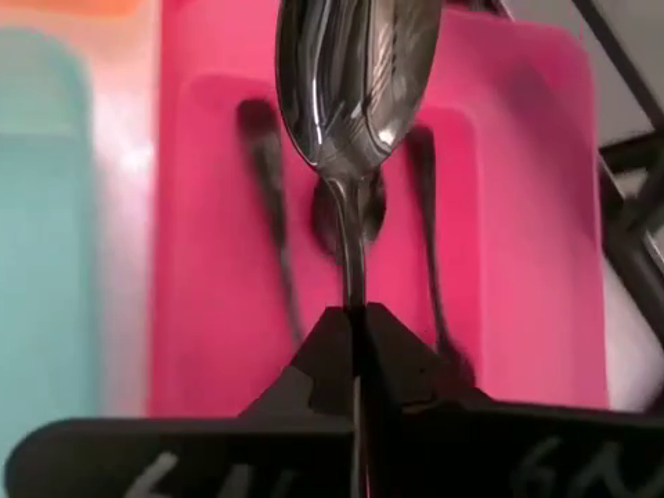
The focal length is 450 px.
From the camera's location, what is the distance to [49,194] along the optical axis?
186 millimetres

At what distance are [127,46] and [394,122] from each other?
6.48 inches

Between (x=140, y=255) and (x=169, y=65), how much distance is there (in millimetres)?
93

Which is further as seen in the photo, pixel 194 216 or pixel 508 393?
pixel 508 393

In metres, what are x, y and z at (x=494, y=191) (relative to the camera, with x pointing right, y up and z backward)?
(0.089, 0.032, -0.256)

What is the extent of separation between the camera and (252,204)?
216 mm

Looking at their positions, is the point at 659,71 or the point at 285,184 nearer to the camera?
the point at 285,184

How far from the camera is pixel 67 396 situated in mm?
181

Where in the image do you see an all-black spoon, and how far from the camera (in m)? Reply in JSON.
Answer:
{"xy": [354, 83], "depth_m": 0.100}

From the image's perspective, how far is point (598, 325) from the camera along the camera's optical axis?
0.216m

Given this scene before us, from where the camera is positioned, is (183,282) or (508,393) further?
(508,393)

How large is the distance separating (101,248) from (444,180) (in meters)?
0.180

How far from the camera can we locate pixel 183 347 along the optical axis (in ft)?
0.651

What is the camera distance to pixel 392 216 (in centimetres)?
24.1

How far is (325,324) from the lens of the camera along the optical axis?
0.309 ft

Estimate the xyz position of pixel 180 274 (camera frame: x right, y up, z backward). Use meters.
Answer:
(-0.070, -0.012, -0.201)

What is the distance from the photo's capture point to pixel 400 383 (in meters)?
0.069

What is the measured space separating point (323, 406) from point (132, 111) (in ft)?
0.621
